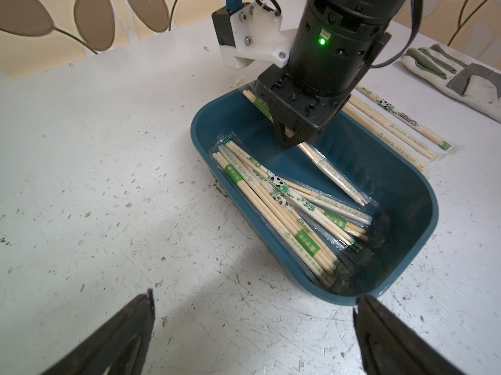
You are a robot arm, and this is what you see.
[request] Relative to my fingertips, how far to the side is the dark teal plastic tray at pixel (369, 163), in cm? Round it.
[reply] right by 13
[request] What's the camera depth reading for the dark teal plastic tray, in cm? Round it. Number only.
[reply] 24
